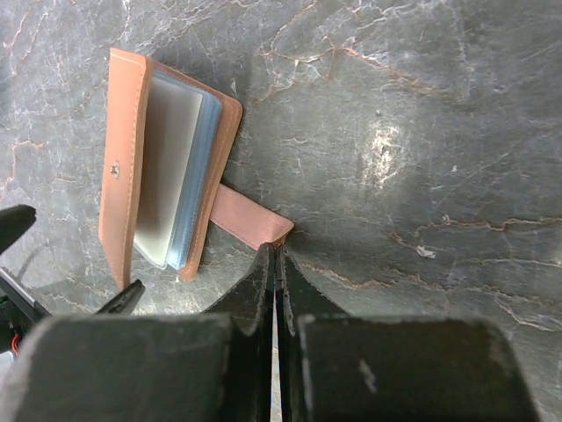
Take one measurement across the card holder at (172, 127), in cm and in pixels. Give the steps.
Actual size ~ 9.9 cm
Edges: (126, 52), (202, 248)
Size in the image = sqrt((202 - 126)**2 + (248 - 52)**2) = 210 px
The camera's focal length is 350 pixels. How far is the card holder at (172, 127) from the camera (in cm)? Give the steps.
Distance from the camera = focal length * actual size / size in the image = 350 * 9.9 / 210 = 16.5 cm
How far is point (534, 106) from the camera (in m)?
0.096
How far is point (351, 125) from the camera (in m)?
0.129
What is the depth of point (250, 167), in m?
0.162
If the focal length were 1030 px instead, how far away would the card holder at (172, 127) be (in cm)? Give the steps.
Distance from the camera = focal length * actual size / size in the image = 1030 * 9.9 / 210 = 48.6 cm
